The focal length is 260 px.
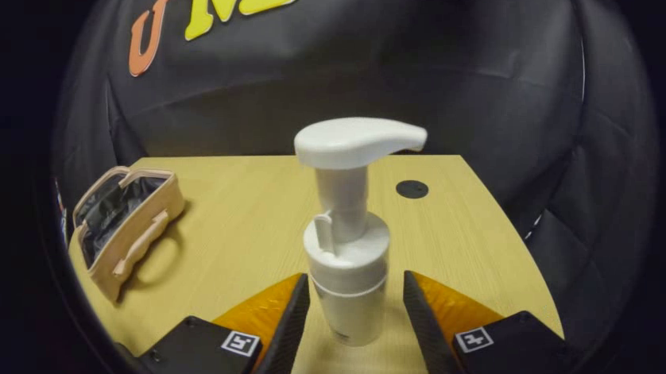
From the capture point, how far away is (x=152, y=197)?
1.067 feet

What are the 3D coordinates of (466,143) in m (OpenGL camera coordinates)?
(0.300, 0.108, -0.503)

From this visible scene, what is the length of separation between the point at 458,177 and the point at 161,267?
547 mm

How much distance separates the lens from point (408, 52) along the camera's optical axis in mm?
403

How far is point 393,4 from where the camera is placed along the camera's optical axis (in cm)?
33.9

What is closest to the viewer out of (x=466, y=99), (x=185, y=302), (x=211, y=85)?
(x=185, y=302)

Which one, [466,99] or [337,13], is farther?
[466,99]

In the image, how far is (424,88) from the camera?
44.4cm

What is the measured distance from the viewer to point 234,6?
1.281 feet

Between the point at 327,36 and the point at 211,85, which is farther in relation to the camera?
the point at 211,85

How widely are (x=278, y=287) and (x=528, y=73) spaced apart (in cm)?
61.5

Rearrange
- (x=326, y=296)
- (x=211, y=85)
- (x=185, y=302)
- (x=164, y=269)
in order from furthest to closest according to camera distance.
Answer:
(x=211, y=85) → (x=164, y=269) → (x=185, y=302) → (x=326, y=296)

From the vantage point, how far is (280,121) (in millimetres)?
557

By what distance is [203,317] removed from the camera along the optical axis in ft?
0.757

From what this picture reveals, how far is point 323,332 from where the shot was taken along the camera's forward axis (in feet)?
0.718

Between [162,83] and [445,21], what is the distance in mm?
757

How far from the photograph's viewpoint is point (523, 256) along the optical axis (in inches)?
9.96

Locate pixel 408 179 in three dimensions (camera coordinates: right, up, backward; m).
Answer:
(0.141, 0.014, -0.455)

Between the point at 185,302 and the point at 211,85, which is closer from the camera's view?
the point at 185,302

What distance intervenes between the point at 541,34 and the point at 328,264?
0.649 metres

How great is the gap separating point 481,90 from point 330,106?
32.9 centimetres

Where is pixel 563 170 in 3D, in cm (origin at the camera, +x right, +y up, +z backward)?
(65.7, 3.4, -49.1)

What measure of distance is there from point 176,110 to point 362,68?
0.543m
